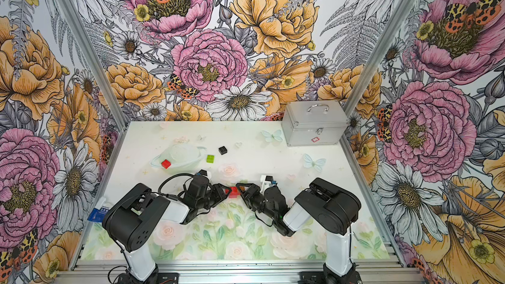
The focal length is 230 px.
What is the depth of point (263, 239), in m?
0.856
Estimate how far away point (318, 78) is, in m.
1.070
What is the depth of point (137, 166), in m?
1.070
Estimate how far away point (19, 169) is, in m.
0.632
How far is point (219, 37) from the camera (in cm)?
92.1
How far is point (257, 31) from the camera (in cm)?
90.4
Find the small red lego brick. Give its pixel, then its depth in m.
(166, 163), 1.066 m
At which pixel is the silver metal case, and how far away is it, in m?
(314, 123), 1.053 m
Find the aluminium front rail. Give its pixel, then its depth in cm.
(199, 280), 113.8 cm
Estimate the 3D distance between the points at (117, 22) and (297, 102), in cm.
87.8
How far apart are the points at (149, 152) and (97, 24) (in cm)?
57.1
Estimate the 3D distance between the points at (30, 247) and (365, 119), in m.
1.363
